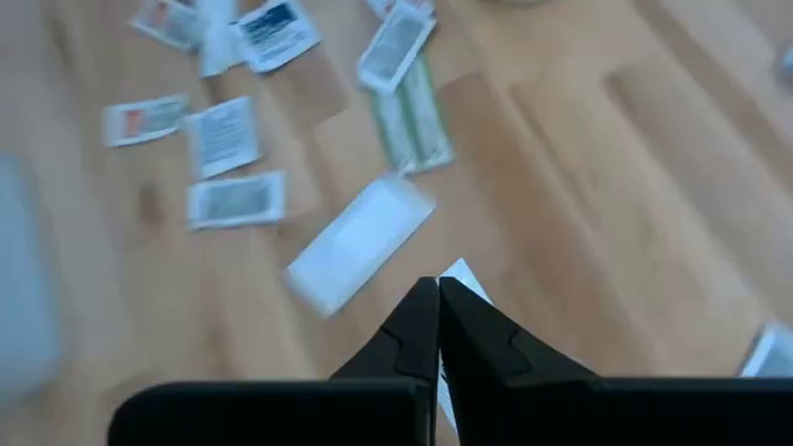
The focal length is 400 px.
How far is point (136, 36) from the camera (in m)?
0.303
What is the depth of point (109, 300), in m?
0.261
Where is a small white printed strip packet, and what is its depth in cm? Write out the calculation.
Position in the image: (389, 209)
Opposite edges: (304, 298), (412, 186)
Apparent size = sqrt((412 - 304)^2 + (298 - 186)^2) = 156 px
Actual size ≈ 9.3 cm
Depth = focal length * actual size / apparent size = 400 * 9.3 / 156 = 23.8 cm
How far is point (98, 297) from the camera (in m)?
0.263
